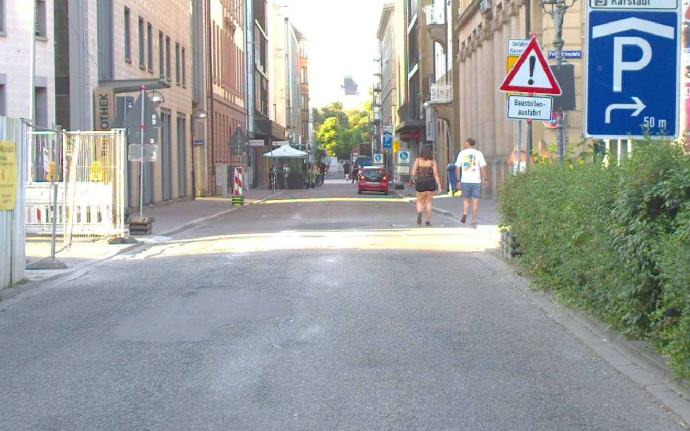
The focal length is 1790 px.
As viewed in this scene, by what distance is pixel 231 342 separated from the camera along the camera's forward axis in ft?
49.6

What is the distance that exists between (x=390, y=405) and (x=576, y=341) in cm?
439

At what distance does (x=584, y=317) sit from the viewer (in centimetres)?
1680

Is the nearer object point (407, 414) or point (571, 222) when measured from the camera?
point (407, 414)

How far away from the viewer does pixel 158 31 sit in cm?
5695

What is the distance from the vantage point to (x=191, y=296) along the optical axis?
20789 millimetres

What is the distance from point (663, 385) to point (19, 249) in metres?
10.6

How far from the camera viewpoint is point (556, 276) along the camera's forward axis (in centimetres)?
2062

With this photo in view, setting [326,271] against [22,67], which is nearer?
[326,271]

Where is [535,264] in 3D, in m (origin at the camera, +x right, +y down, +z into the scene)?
(2.41, 0.61, 22.71)

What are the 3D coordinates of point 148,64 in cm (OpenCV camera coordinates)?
(-586, -447, 5351)

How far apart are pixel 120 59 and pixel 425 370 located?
3708 centimetres

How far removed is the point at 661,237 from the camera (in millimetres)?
13084

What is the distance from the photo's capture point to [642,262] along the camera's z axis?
13917mm

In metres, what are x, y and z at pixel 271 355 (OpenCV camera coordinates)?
(-0.57, 1.09, 14.09)

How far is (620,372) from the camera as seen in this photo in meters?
13.3

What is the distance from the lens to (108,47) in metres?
45.1

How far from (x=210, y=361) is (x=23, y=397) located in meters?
2.12

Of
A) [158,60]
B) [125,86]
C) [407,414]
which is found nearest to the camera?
[407,414]

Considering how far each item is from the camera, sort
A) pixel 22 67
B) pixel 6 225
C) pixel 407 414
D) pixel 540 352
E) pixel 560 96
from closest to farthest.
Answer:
pixel 407 414, pixel 540 352, pixel 6 225, pixel 560 96, pixel 22 67

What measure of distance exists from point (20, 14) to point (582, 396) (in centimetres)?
2904

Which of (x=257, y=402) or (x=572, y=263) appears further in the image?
(x=572, y=263)

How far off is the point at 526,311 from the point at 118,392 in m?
7.12
